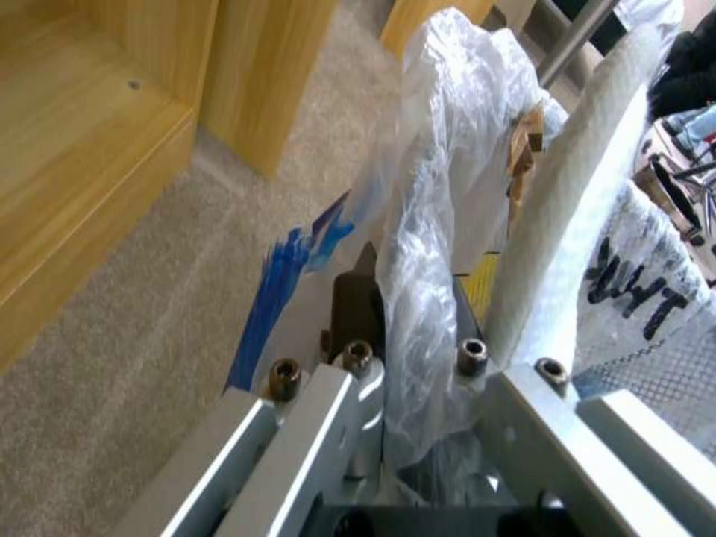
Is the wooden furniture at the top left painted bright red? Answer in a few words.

No, it's light brown wood.

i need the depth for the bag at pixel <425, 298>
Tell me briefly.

Maybe 0.101m.

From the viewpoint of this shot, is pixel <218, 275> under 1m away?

yes

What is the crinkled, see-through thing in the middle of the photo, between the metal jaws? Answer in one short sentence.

It is a piece of clear plastic wrapping or a clear plastic bag.

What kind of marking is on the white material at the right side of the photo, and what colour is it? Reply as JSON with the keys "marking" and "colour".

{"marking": "large lettering", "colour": "black"}

